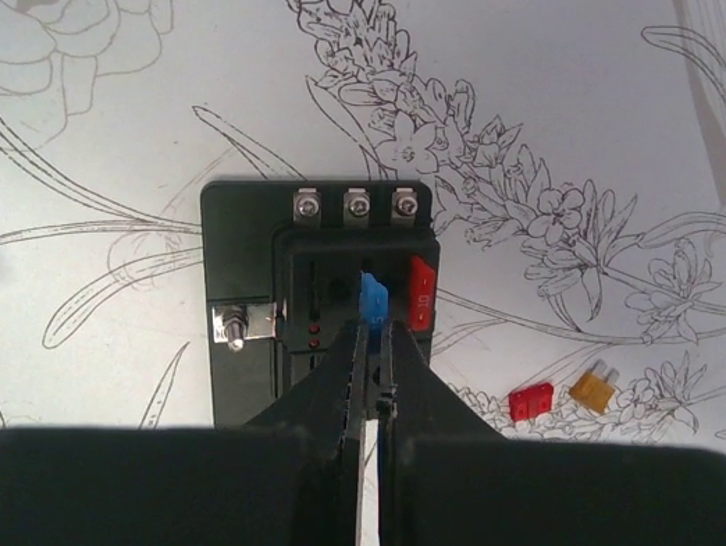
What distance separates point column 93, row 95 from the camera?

Close to 14.4 cm.

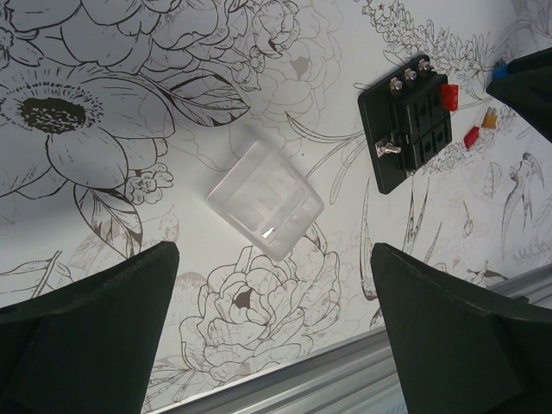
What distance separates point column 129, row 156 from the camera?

Close to 16.3 cm.

